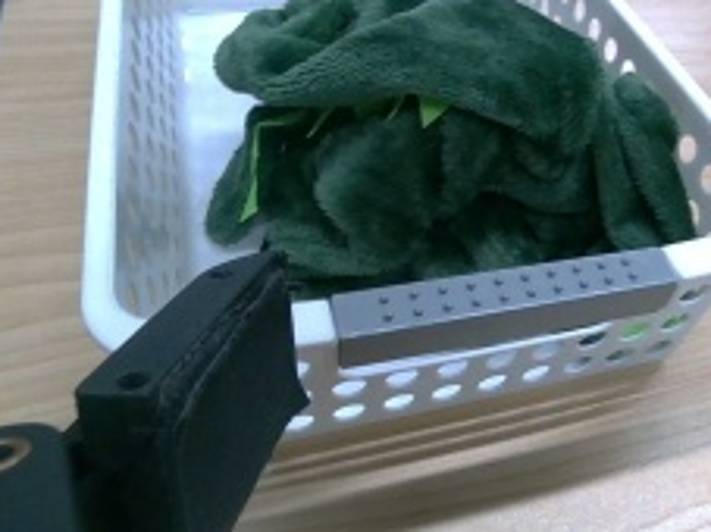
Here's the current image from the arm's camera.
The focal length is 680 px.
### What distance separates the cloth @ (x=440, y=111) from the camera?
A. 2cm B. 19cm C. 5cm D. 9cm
B

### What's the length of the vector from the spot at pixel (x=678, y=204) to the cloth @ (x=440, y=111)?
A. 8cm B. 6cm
A

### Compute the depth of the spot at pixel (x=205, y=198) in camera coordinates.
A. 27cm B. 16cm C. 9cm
A

